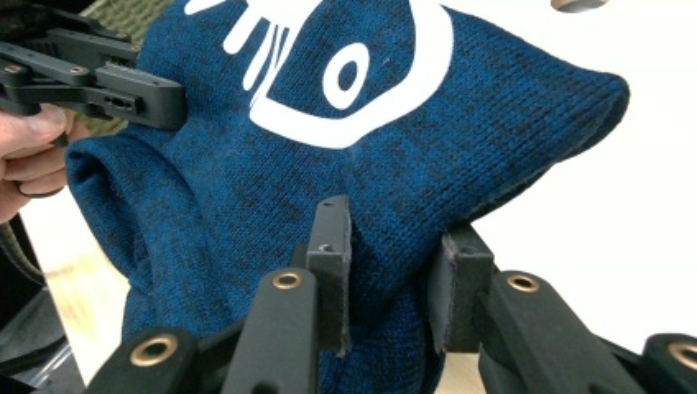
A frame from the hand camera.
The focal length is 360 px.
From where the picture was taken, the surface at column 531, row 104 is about 3 inches away.
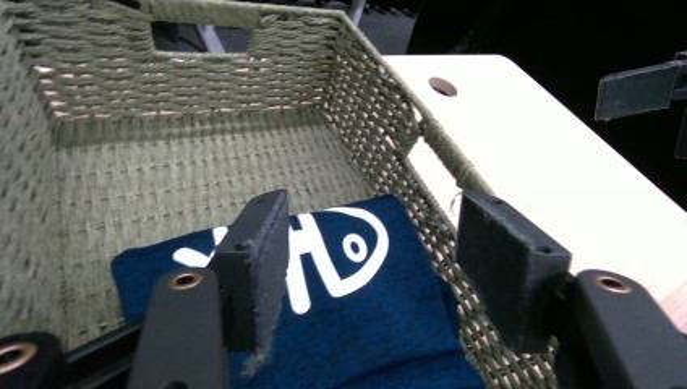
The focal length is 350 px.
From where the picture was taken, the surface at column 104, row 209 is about 10 inches away.
